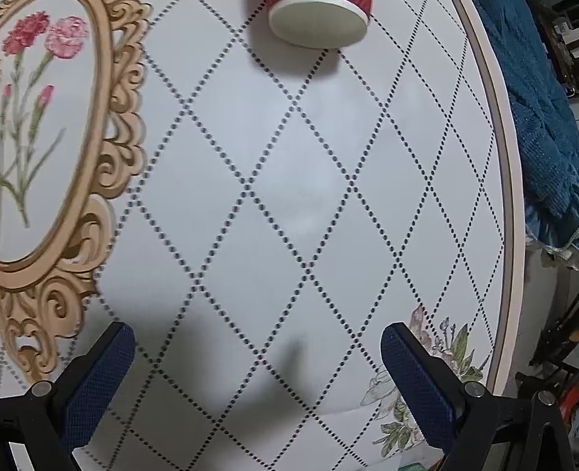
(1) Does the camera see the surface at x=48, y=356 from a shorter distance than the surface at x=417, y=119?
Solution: Yes.
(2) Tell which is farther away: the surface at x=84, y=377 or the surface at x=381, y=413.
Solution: The surface at x=381, y=413.
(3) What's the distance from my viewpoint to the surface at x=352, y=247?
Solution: 18.9 cm.
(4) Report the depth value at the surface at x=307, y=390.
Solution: 18.7 cm.
